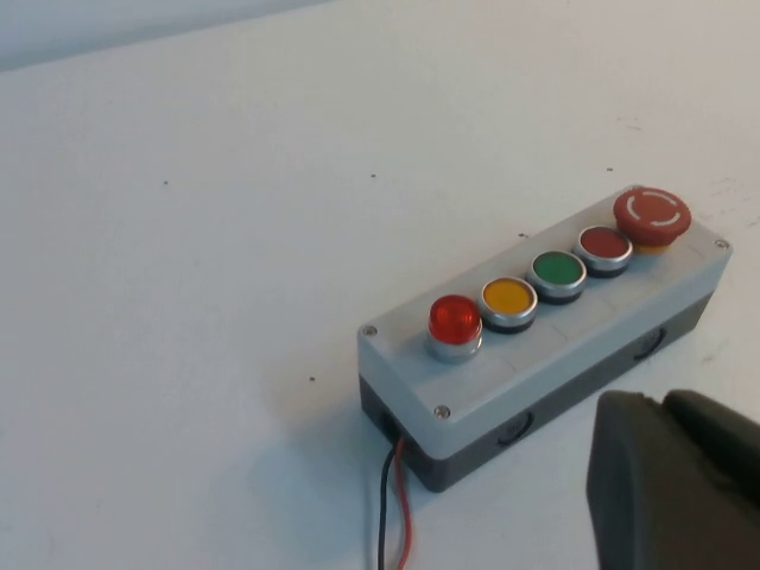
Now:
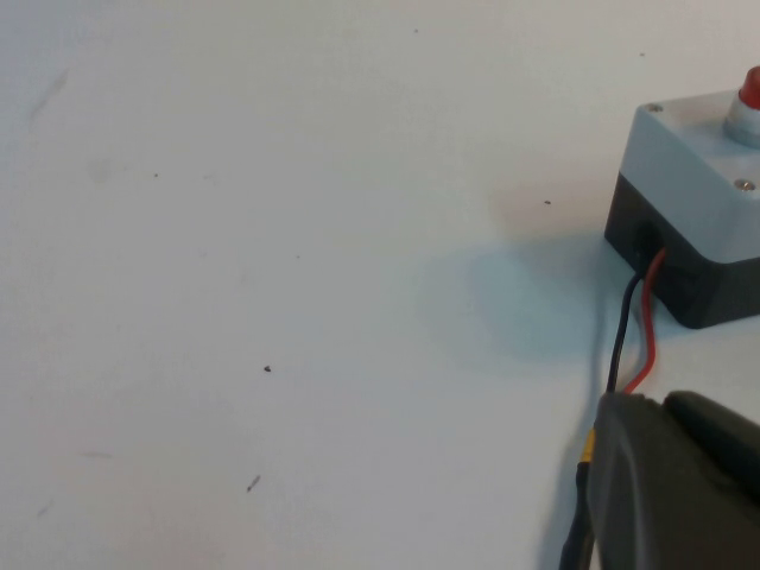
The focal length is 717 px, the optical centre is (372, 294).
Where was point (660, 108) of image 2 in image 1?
[374, 330]
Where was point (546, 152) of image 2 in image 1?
[305, 314]
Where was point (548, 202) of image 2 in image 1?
[312, 378]
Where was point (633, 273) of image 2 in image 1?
[388, 448]
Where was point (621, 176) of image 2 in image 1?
[360, 375]
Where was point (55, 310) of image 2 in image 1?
out of view
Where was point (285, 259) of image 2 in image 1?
[84, 508]
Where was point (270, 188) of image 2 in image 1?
[54, 420]
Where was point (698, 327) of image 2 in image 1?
[441, 490]
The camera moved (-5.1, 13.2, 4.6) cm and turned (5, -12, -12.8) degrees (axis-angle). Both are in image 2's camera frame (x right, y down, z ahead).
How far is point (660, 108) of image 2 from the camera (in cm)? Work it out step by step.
Match in image 1: (374, 330)
Lens distortion: small
Without the rotation = (374, 330) rotated by (-5, 12, 12.8) degrees = (510, 411)
Shift in y = 411 − 108 = 303 px
Pixels from centre = 411 − 294 = 117 px
Depth = (focal length × move down − pixels from centre × move ahead) / shift = (717 × 13.2 − 117 × 4.6) / 303 = (9464.4 − 538.2) / 303 = 8926.2 / 303 = 29.5 cm
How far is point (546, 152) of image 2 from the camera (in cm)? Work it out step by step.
Match in image 1: (305, 314)
Lens distortion: small
Without the rotation = (305, 314) rotated by (-5, 12, 12.8) degrees = (445, 378)
Shift in y = 378 − 152 = 226 px
Pixels from centre = 378 − 294 = 84 px
Depth = (focal length × move down − pixels from centre × move ahead) / shift = (717 × 13.2 − 84 × 4.6) / 226 = (9464.4 − 386.4) / 226 = 9078 / 226 = 40.2 cm
